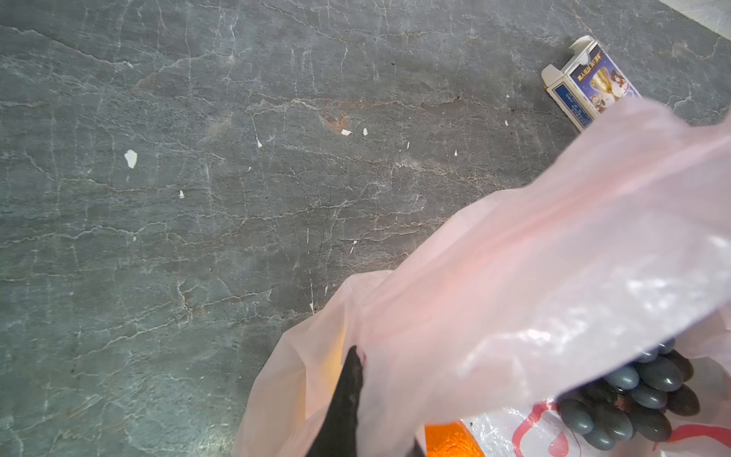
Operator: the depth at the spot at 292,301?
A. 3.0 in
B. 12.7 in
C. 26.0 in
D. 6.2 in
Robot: D
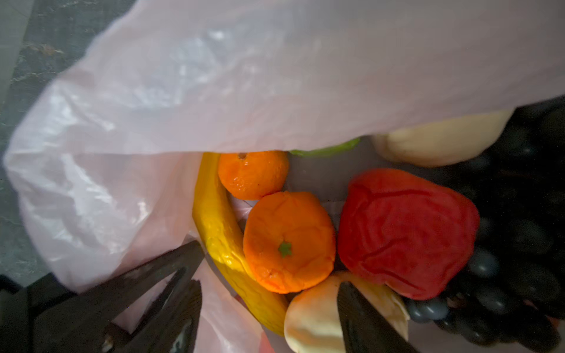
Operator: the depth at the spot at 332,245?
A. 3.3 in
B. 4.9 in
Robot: B
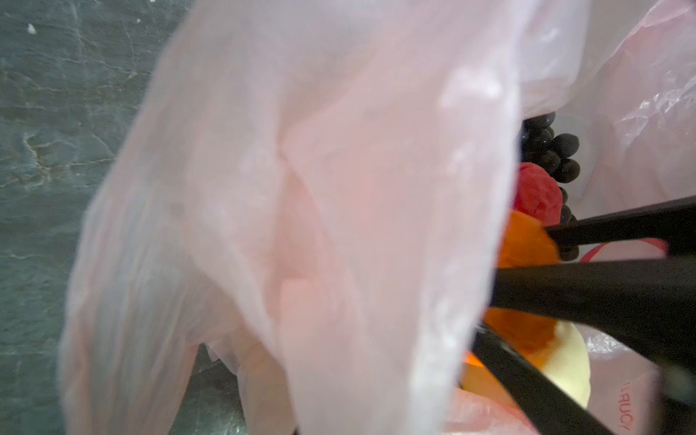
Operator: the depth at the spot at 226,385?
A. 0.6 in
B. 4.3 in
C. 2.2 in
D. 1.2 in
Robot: B
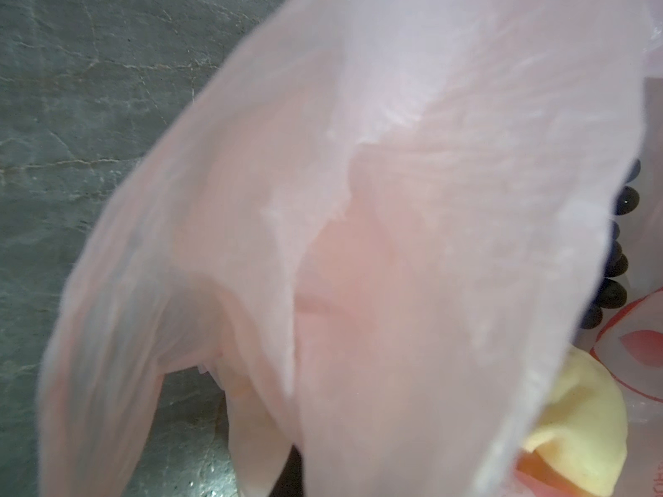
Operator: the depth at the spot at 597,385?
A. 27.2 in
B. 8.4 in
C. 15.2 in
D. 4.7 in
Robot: D
